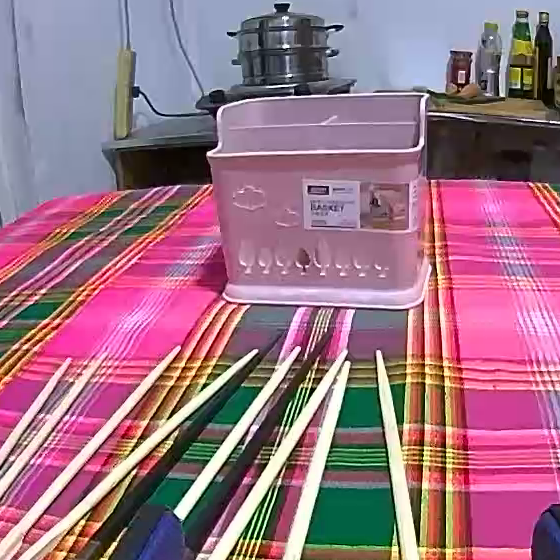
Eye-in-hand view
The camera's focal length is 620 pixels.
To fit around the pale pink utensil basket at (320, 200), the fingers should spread 14.5 cm.
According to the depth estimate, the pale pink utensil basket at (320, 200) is 39.7 cm from the camera.
